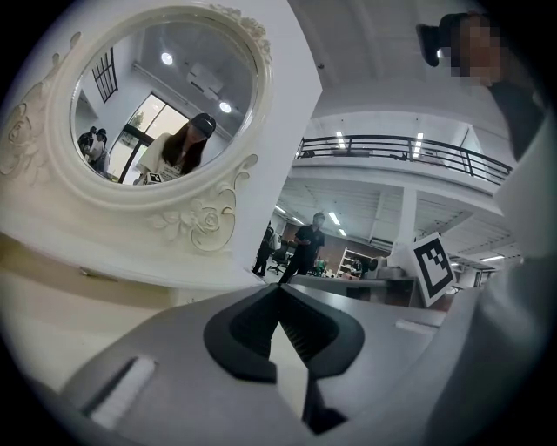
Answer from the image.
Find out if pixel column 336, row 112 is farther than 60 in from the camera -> Yes
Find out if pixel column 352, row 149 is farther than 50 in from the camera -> Yes
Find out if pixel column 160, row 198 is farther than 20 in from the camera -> No
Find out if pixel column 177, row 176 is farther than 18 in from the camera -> No
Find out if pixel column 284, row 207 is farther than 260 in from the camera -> No
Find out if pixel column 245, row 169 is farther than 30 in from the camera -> No
